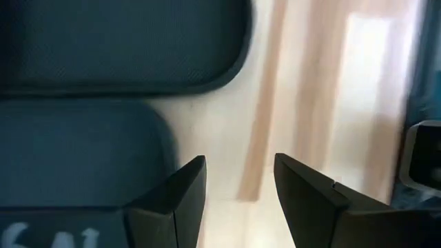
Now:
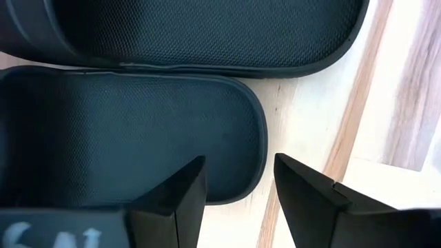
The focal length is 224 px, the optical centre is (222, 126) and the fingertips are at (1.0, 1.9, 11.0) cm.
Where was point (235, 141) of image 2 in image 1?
[145, 164]
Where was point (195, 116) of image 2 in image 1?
[101, 139]
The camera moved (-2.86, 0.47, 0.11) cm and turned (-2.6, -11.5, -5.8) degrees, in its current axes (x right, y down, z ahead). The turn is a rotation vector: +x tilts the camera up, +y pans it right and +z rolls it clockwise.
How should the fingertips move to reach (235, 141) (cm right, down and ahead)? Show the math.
Same point in image 1: (145, 164)
Lens distortion: small
Corrected for the turn = (145, 164) rotated by (2.6, 11.5, 5.8) degrees = (190, 147)
Disparity in x = 190 - 235 = -45 px
Pixels from centre = 190 - 222 = -32 px
Depth = (focal length · move right - pixels from centre · move ahead) / disparity = (224 · (-2.86) - (-32) · 0.11) / (-45) = (-640.64 - (-3.52)) / (-45) = -637.12 / (-45) = 14.2 cm
Right of the camera = (x - centre x) · depth / focal length = (235 - 222) · 14.2 / 224 = 0.8 cm
Down from the camera = (y - centre y) · depth / focal length = (141 - 126) · 14.2 / 224 = 1.0 cm
Offset = (right, down, depth) - fingertips = (0.8, 1.0, 14.2) - (1.0, 1.9, 11.0) = (-0.2, -0.9, 3.2) cm
Between the fingers? no
